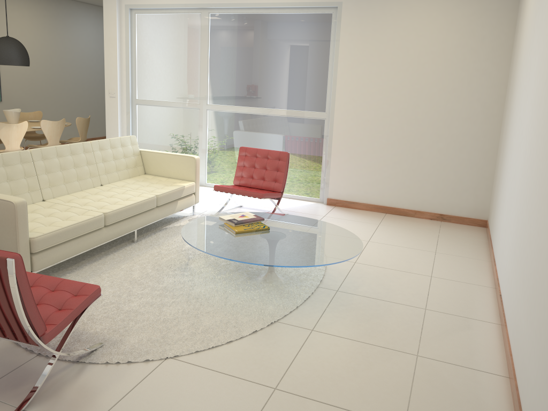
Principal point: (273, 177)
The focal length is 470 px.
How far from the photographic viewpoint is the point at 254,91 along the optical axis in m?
6.83

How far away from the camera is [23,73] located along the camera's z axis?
9475mm

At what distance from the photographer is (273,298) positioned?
3.69 m

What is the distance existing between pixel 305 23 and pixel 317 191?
232 cm

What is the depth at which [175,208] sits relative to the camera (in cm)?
530

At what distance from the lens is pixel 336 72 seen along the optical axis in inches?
247

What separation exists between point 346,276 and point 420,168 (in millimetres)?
2469

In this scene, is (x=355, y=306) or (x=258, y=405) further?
(x=355, y=306)

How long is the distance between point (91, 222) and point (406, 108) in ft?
13.2

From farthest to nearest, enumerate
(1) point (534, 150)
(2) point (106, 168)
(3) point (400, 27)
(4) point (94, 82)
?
(4) point (94, 82), (3) point (400, 27), (2) point (106, 168), (1) point (534, 150)

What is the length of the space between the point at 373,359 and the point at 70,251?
8.32ft

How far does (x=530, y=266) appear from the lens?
2.68m

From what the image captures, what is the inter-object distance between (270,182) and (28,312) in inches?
149

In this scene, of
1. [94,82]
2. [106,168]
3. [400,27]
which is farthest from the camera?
[94,82]

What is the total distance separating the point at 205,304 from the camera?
354 cm

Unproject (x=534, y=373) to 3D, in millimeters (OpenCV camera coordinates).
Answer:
(1221, 916, 2218)

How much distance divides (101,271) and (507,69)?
16.1 ft

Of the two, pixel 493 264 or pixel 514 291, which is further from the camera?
pixel 493 264

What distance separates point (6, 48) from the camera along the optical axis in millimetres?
7401

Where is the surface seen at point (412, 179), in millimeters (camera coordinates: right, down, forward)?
(1804, 26, 6155)

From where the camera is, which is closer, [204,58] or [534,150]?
[534,150]

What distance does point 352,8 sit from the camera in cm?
607

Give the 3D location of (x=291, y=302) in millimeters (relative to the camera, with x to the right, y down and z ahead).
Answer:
(138, 959, 3648)
